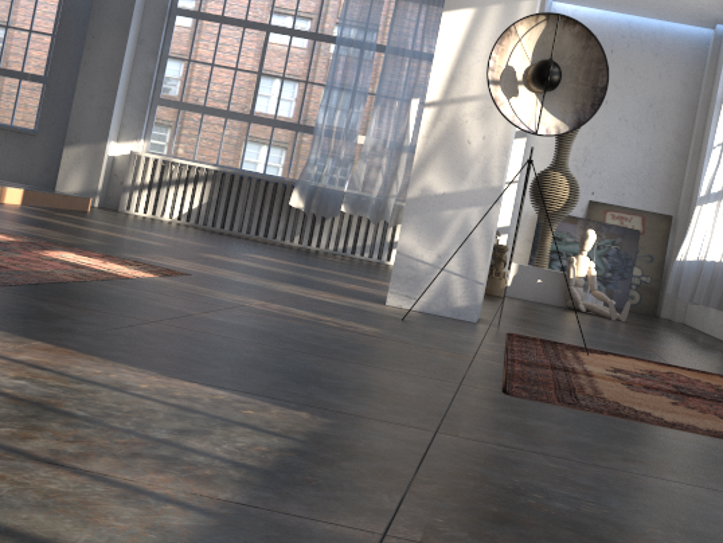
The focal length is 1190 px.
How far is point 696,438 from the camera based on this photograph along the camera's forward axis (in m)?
3.84

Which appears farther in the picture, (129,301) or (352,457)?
(129,301)

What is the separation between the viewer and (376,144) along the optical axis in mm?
16140

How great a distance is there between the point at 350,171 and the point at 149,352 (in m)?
12.6

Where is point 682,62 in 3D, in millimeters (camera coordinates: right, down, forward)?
(4390, -2861, 15959)

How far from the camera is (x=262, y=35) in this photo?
16.7m

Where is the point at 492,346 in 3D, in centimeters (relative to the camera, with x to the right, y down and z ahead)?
(66, 37, 596)

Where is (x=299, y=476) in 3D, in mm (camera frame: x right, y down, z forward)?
(-113, 377, 2234)

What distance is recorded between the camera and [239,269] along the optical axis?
27.5 ft

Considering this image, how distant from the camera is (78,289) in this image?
4896mm

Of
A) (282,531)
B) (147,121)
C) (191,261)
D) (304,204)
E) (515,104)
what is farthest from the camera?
(147,121)

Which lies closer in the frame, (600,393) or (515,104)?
(600,393)

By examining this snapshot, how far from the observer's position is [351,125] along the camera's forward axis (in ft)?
53.5

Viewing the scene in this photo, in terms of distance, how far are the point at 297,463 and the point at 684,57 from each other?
48.3 ft

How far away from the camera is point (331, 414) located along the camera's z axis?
299 centimetres

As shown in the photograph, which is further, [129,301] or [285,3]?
[285,3]

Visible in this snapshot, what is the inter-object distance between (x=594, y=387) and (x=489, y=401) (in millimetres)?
1125

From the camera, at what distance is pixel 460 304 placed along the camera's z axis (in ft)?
24.7

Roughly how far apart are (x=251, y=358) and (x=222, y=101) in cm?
1340

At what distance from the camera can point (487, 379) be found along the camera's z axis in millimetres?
4410

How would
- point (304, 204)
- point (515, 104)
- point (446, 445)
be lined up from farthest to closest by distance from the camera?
point (304, 204)
point (515, 104)
point (446, 445)

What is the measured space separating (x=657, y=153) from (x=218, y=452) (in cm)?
1451

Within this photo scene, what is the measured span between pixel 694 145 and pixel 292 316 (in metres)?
11.3
